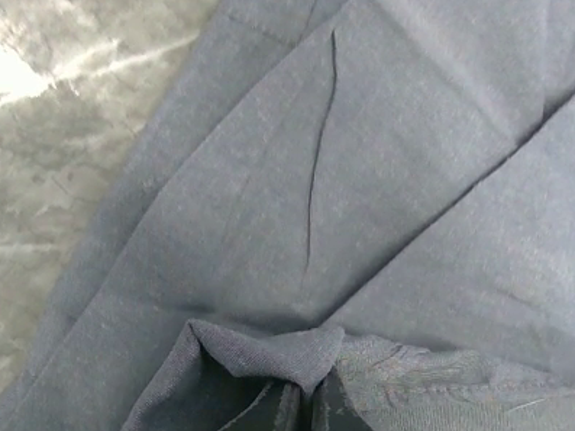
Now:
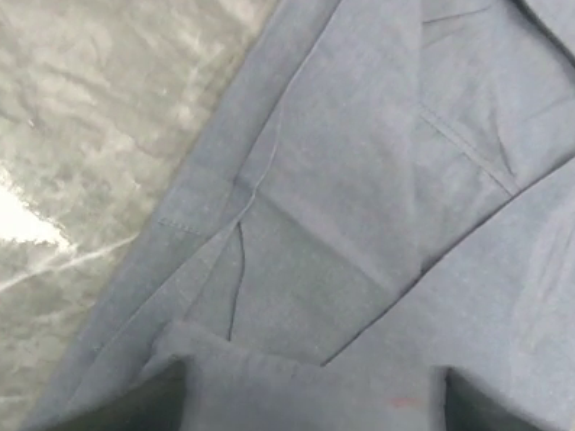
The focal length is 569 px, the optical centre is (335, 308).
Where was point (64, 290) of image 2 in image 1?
[103, 106]
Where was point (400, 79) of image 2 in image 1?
out of view
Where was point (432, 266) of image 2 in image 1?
[558, 108]
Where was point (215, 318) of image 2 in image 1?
[295, 157]
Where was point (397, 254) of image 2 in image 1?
[516, 91]
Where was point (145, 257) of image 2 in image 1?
[210, 65]
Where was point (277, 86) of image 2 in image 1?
out of view
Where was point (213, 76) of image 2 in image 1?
out of view
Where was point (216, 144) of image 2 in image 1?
out of view
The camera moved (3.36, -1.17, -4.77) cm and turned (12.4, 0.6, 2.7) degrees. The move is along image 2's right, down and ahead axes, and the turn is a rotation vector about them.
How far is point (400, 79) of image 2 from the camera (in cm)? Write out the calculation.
In image 1: out of view, so can't triangulate
Depth ≈ 27.1 cm
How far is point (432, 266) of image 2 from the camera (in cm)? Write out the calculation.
In image 1: (558, 108)
Lens distortion: small
With the camera's turn undone = (558, 108) rotated by (-12.4, -0.6, -2.7) degrees = (534, 230)
Disparity in x = 534 - 432 = 102 px
Pixels from centre = 534 - 335 = 199 px
Depth = (focal length × move right - pixels from centre × move ahead) / disparity = (569 × 3.36 - 199 × (-4.77)) / 102 = (1911.84 - (-949.23)) / 102 = 2861.07 / 102 = 28.0 cm
